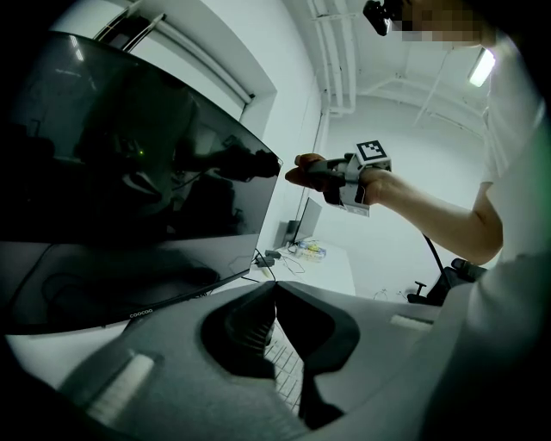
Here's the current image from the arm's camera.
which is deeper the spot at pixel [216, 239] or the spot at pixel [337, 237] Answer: The spot at pixel [337, 237].
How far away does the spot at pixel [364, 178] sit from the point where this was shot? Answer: Around 22.9 cm.
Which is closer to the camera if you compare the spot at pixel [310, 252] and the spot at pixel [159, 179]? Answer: The spot at pixel [159, 179].
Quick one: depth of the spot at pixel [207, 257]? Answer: Around 24.1 cm.
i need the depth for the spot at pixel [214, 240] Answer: Around 24.8 cm.
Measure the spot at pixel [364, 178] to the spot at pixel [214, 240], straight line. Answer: Around 33.0 cm.
